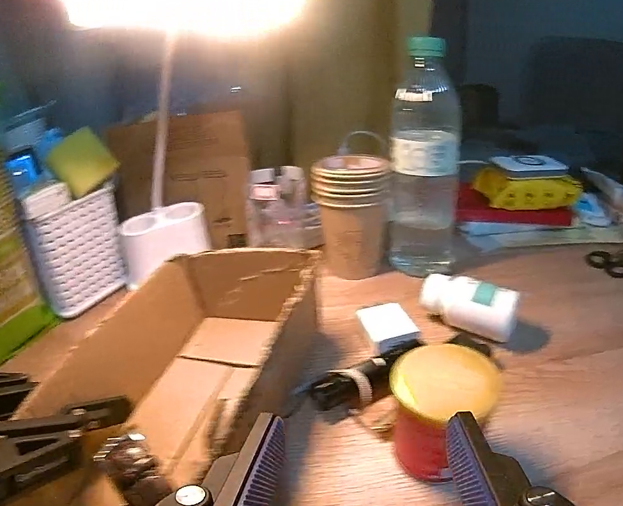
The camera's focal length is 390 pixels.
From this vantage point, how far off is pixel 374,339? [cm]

I'd say 27.4 cm.

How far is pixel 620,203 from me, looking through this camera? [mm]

Somewhere near 429 mm.

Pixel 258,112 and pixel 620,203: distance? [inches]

I'd say 20.1 in.

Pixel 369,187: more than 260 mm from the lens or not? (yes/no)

Yes

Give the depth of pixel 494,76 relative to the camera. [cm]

It's 55.6 cm away.

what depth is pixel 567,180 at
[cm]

Its depth is about 43.4 cm.

